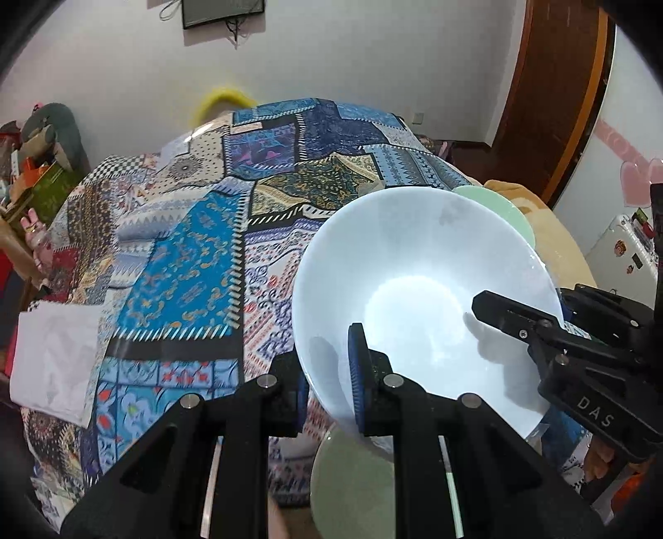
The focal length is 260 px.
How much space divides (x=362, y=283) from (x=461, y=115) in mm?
2136

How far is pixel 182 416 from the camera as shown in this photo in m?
0.055

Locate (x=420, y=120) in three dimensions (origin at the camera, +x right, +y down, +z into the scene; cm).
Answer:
(64.2, -106.8, 155.0)

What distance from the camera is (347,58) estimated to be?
106.9 cm

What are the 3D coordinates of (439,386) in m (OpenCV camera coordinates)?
(0.059, 0.066, 0.122)

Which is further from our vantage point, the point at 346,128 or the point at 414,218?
the point at 346,128

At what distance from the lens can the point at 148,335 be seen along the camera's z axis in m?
0.234

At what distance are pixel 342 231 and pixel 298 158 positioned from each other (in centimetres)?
42.5

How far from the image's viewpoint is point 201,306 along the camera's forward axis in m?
0.266

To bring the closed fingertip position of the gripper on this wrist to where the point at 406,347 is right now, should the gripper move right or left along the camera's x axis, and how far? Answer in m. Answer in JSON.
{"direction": "right", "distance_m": 0.042}

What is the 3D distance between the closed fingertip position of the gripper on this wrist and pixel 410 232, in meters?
0.075

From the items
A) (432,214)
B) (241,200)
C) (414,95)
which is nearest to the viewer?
(432,214)

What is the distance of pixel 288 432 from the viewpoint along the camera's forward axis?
0.217ft

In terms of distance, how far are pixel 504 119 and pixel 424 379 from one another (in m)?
2.356

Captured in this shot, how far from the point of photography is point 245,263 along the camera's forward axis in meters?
0.307

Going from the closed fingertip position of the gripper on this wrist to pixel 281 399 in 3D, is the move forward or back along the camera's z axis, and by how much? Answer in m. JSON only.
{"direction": "back", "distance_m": 0.058}

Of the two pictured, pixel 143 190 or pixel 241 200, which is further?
pixel 143 190

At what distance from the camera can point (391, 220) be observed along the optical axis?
0.465ft

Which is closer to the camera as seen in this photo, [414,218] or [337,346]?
[337,346]

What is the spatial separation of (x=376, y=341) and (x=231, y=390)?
15.9cm

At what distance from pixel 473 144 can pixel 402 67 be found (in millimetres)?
1072

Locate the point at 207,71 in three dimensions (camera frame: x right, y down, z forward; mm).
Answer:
(-633, -996, 887)

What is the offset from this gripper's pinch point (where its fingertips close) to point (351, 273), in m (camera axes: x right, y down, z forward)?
(0.010, -0.032, 0.004)

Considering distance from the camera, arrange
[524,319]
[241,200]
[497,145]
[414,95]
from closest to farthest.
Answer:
[524,319] < [241,200] < [414,95] < [497,145]

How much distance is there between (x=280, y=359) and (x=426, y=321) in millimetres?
91

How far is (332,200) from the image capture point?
0.392 m

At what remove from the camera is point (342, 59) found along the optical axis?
106.9 centimetres
